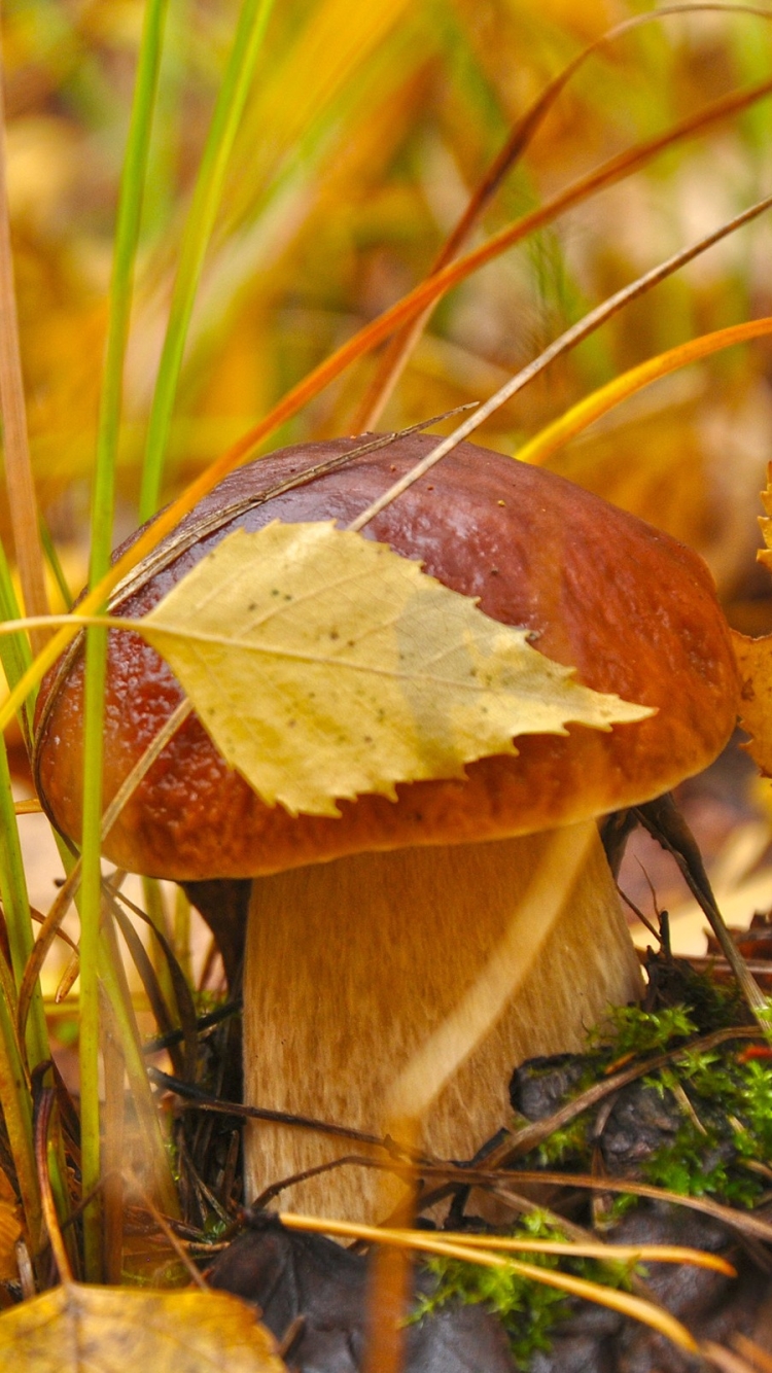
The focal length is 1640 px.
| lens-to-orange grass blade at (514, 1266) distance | 17.6cm |
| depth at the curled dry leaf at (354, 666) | 16.4cm |
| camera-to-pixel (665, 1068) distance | 20.1cm |
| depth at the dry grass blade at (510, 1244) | 18.0cm |
